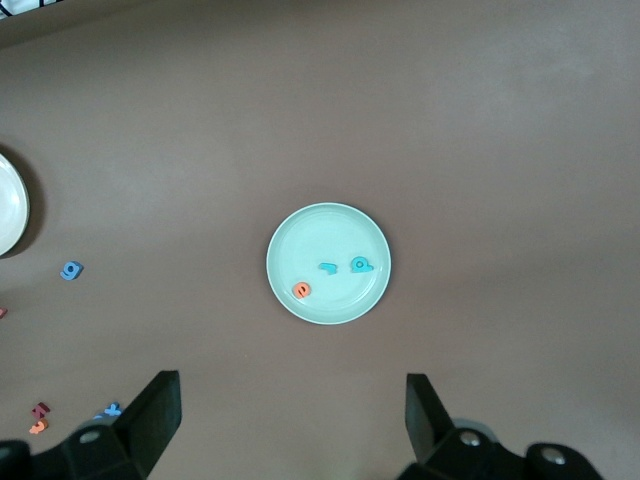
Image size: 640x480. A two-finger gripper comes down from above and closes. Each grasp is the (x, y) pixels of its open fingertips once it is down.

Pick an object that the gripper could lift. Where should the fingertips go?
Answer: [[361, 274], [398, 284]]

